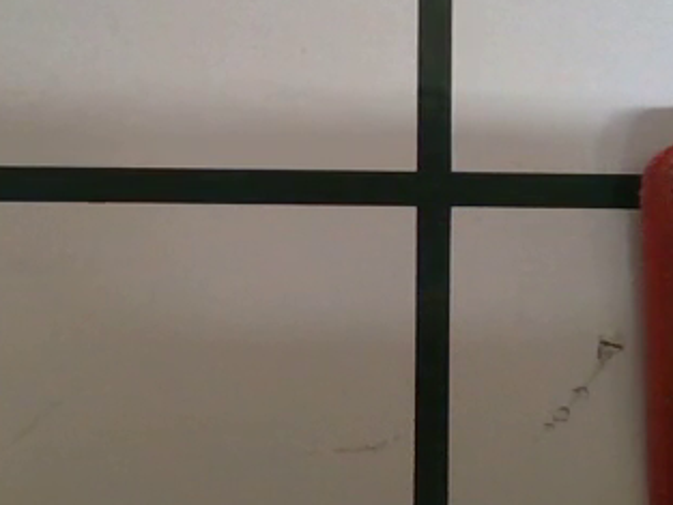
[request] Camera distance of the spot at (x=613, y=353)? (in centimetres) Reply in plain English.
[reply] Seen from the camera, the spot at (x=613, y=353) lies at a depth of 9.8 centimetres.
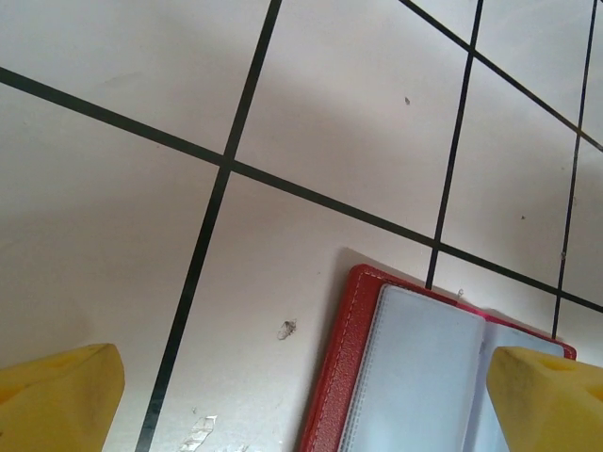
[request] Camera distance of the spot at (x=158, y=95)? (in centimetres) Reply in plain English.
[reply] Seen from the camera, the spot at (x=158, y=95) lies at a depth of 11.5 centimetres.
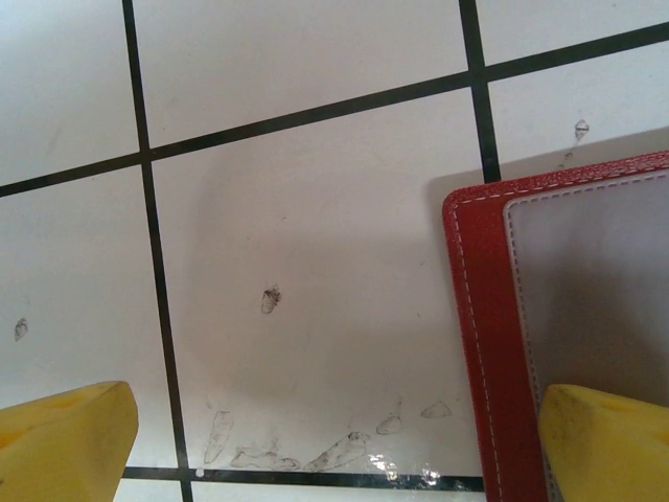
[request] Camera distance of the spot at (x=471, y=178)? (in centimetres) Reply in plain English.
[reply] Seen from the camera, the spot at (x=471, y=178) lies at a depth of 10.1 centimetres.
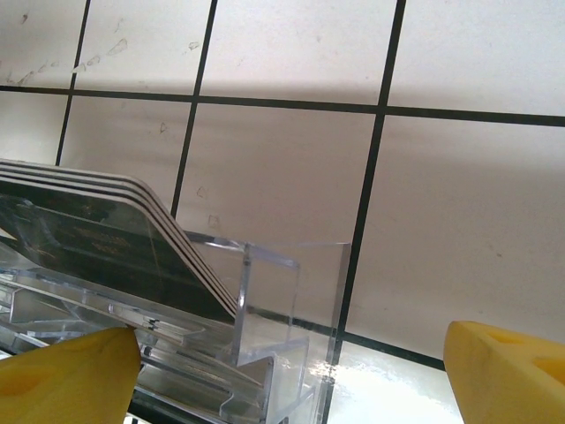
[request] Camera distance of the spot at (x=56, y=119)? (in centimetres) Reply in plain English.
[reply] Seen from the camera, the spot at (x=56, y=119) lies at a depth of 23.0 centimetres.
